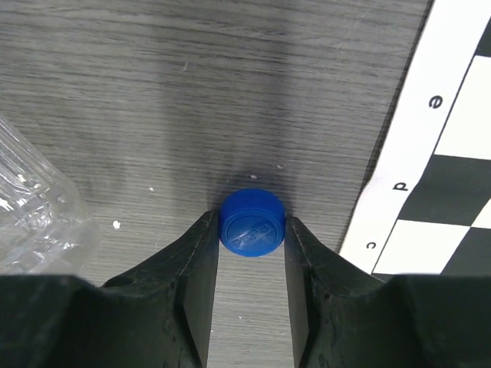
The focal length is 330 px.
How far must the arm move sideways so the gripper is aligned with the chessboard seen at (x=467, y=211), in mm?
right: 99 mm

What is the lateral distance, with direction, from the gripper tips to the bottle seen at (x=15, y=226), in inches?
left: 4.4 in

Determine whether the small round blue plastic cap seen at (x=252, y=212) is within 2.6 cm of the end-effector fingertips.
yep

